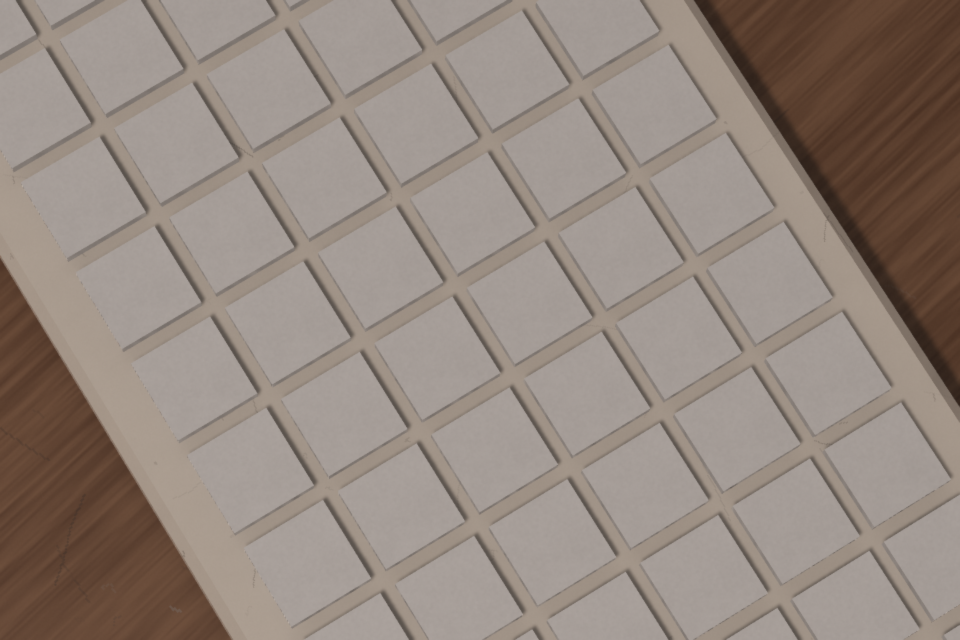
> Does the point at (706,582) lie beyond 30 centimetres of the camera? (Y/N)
Y
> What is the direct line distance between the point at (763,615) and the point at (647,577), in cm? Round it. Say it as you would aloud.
two centimetres
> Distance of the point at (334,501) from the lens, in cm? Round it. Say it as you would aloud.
sixty-one centimetres
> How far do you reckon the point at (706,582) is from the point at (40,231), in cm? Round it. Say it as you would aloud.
thirteen centimetres
